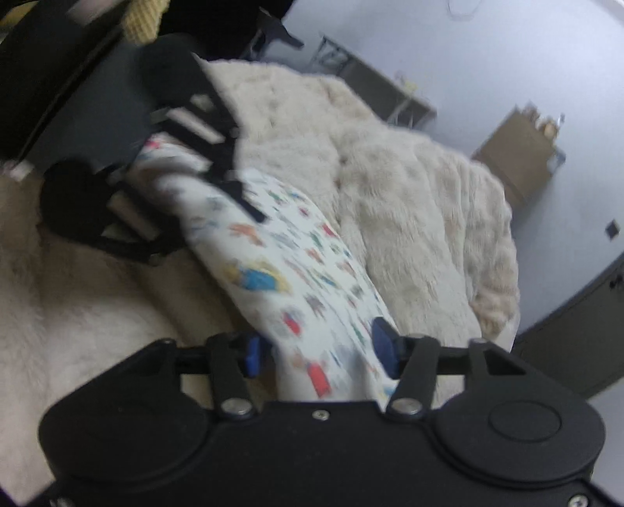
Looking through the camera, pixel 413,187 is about 417 millimeters away.
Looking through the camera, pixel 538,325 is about 1456 millimeters away.
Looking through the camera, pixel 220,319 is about 173 millimeters away.
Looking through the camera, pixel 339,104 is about 1110 millimeters away.
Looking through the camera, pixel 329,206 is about 382 millimeters away.
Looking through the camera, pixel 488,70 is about 1403 millimeters away.
